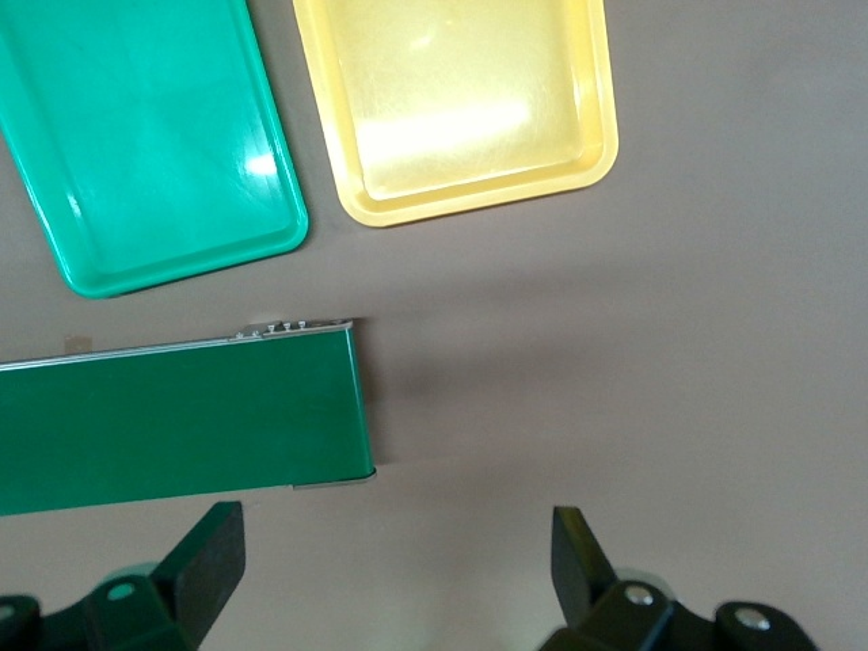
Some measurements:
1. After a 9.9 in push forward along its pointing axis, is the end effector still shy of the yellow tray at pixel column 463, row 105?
Yes.
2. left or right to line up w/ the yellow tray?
Right.
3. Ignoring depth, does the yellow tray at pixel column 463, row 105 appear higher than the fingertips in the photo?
Yes.
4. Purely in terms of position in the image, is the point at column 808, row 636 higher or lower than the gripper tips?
Lower.
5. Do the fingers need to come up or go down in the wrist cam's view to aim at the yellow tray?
Up.
